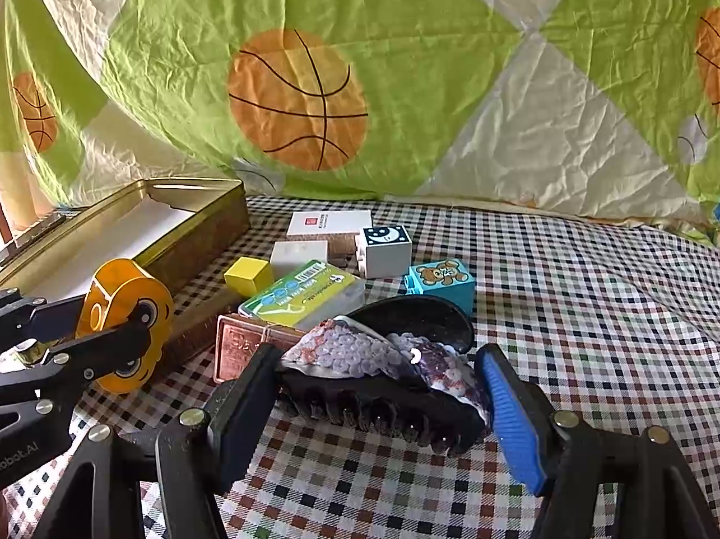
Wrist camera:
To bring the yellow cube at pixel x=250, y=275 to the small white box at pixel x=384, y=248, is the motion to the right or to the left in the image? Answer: right
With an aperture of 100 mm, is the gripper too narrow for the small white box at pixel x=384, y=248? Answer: nope
